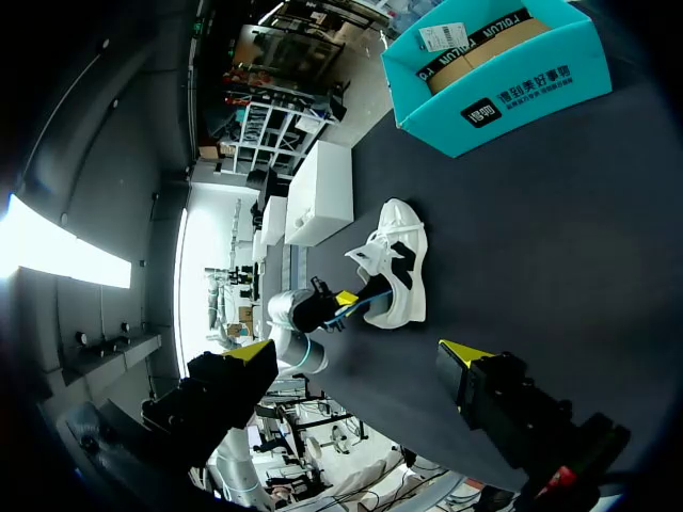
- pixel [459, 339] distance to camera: 369mm
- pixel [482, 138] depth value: 317mm
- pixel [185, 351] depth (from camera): 3481mm
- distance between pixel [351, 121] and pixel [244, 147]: 2801mm
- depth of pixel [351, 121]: 2586mm
